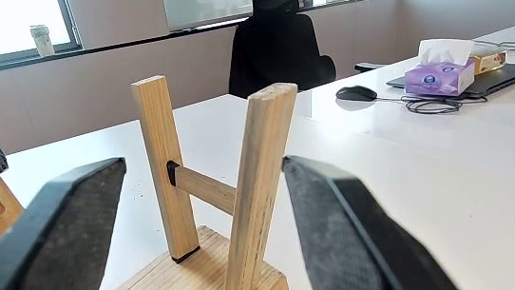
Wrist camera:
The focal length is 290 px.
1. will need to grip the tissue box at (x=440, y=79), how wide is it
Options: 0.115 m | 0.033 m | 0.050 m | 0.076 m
0.076 m
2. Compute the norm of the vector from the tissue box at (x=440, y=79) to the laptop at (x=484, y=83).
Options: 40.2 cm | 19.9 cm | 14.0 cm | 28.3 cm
14.0 cm
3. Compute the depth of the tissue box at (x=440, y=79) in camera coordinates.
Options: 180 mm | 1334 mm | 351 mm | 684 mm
684 mm
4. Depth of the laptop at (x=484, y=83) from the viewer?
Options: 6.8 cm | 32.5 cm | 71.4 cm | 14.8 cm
71.4 cm
